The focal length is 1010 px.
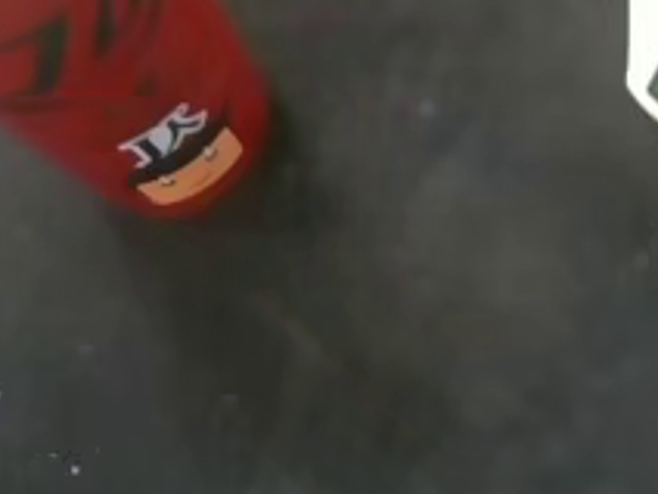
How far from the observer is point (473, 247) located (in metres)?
0.253

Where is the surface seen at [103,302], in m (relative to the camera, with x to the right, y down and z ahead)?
(-0.060, 0.015, 0.264)

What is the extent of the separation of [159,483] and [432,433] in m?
0.069

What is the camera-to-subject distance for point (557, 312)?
0.808 ft

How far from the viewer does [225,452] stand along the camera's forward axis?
0.251 meters

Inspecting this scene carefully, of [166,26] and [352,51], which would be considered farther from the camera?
[352,51]

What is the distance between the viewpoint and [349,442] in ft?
0.809

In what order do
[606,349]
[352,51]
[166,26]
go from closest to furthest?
[166,26] → [606,349] → [352,51]

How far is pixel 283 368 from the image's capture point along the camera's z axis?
253mm

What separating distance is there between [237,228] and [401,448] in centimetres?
7.0

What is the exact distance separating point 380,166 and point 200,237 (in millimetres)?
50

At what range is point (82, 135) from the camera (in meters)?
0.198

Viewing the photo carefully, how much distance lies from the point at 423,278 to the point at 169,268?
0.217 ft

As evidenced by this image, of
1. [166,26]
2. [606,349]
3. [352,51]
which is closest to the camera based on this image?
[166,26]

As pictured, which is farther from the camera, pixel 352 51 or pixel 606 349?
pixel 352 51

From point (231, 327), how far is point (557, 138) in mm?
94

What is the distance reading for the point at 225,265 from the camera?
0.261 meters

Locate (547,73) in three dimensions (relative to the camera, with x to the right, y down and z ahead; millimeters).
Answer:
(54, -44, 260)

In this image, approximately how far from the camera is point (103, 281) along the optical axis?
265mm

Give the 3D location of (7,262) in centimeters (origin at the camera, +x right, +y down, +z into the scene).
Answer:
(-8.8, 0.4, 27.1)

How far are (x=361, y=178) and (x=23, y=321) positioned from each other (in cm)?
9.8

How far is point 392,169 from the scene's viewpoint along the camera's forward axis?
26.0 cm
